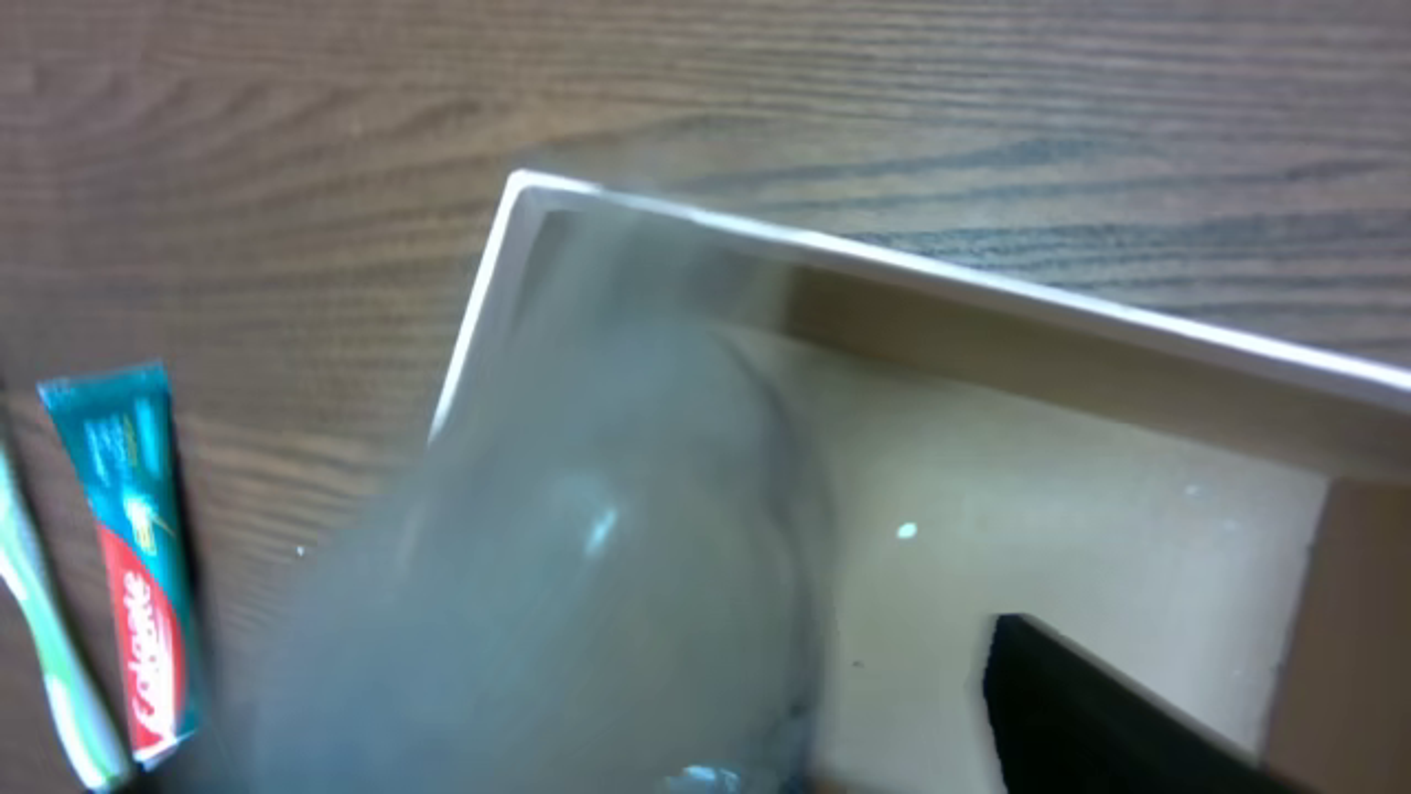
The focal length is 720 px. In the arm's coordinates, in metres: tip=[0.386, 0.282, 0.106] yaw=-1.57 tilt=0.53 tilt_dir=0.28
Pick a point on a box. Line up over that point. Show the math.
Box: pixel (1118, 470)
Going straight down, the gripper lands at: (760, 551)
Offset right in the image ≈ 0.095 m
Offset up in the image ≈ 0.023 m
Image right, in the arm's axes = (cos(yaw), sin(yaw)) = (cos(-1.57), sin(-1.57)) = (0.001, -1.000)
Image up, in the arm's axes = (-sin(yaw), cos(yaw)) = (1.000, 0.001)
Move = offset right × image right + offset up × image up = 0.095 × (0.001, -1.000) + 0.023 × (1.000, 0.001) = (0.023, -0.095) m
Goal = tip + move = (0.386, 0.282) + (0.023, -0.095) = (0.409, 0.187) m
Distance to move = √(0.023² + (-0.095)²) = 0.098 m
Lined up before moving (within 0.02 m)? 0.098 ≥ 0.02, so no
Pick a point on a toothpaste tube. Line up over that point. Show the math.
Toothpaste tube: pixel (111, 409)
Going straight down, the gripper lands at: (760, 551)
Offset right in the image ≈ -0.217 m
Offset up in the image ≈ 0.040 m
Image right, in the arm's axes = (cos(yaw), sin(yaw)) = (cos(-1.57), sin(-1.57)) = (0.001, -1.000)
Image up, in the arm's axes = (-sin(yaw), cos(yaw)) = (1.000, 0.001)
Move = offset right × image right + offset up × image up = -0.217 × (0.001, -1.000) + 0.040 × (1.000, 0.001) = (0.040, 0.217) m
Goal = tip + move = (0.386, 0.282) + (0.040, 0.217) = (0.426, 0.499) m
Distance to move = √(0.040² + 0.217²) = 0.221 m
Lined up before moving (within 0.02 m)? 0.221 ≥ 0.02, so no
